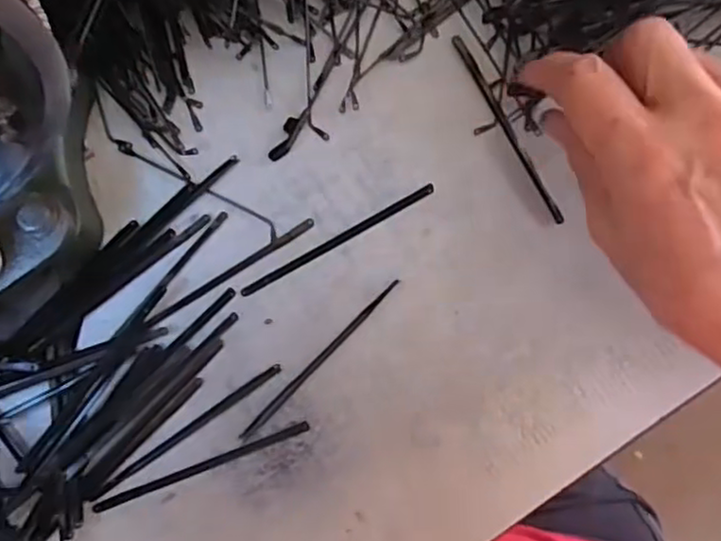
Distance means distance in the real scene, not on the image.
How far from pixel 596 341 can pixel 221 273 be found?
17.3cm

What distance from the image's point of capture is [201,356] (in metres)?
0.30

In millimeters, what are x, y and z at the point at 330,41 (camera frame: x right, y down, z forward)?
(-14, -109, 320)

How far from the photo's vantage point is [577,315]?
30.6 centimetres

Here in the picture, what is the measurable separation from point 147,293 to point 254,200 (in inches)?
2.52

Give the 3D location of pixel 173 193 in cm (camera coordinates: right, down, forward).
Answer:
(-8.6, -3.6, 31.1)

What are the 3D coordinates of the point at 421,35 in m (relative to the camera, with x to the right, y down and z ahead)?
(0.029, -0.111, 0.320)

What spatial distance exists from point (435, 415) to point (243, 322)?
9.6 cm

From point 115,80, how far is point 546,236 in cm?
21.3

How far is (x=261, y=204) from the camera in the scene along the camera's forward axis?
1.025 feet

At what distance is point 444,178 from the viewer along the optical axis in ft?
1.02

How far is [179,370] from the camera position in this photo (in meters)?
0.30

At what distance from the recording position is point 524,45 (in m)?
0.32

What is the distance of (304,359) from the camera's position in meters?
0.30

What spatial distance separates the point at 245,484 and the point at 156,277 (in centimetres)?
10.1

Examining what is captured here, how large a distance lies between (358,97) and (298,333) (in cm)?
11.3

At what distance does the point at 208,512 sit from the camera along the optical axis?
298 millimetres

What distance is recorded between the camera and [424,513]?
0.29 meters
